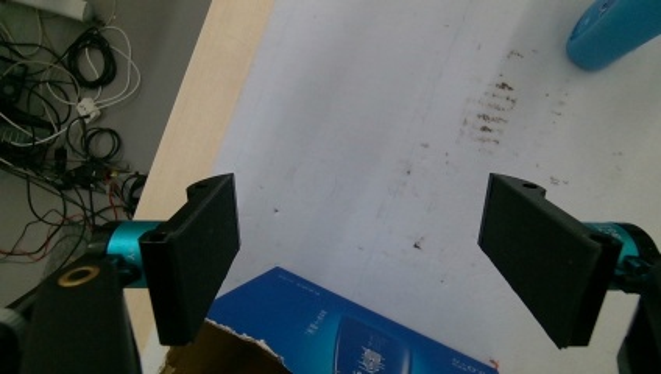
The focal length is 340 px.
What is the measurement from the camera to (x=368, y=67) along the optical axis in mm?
359

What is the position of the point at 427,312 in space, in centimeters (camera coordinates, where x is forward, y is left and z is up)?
(34.3, -9.9, -12.7)

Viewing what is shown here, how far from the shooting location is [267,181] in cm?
38.0

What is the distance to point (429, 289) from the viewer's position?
343 mm

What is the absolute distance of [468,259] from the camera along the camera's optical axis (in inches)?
13.24

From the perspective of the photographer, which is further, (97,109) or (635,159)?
(97,109)

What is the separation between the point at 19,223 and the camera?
126.2cm

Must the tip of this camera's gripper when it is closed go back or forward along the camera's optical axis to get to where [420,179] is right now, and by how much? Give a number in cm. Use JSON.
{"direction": "forward", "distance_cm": 23.3}

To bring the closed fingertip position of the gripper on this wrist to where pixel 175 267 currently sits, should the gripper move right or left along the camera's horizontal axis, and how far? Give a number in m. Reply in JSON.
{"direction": "left", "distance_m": 0.043}

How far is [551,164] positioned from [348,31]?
24.5 centimetres

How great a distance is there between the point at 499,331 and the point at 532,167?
0.535ft

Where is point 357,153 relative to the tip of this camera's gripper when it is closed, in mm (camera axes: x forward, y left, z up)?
(247, -19, 43)

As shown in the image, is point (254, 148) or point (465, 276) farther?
point (254, 148)

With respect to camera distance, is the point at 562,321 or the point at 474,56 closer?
the point at 562,321

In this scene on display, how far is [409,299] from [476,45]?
26.6 cm

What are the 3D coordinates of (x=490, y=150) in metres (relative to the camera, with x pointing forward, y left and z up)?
(0.334, -0.158, 0.036)

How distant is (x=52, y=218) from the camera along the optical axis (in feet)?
4.057

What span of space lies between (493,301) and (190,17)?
4.117 feet

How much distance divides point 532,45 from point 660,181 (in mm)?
170

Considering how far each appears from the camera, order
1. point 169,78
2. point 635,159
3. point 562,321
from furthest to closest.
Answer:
point 169,78 > point 635,159 > point 562,321

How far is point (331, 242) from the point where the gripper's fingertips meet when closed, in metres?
0.256

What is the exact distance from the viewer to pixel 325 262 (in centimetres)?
36.5

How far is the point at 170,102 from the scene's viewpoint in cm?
116.7

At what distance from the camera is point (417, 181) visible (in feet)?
1.140

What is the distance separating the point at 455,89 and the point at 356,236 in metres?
0.182

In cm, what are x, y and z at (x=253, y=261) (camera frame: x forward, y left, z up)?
(38.2, 8.7, -8.4)

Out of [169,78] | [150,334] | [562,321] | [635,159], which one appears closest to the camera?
[562,321]
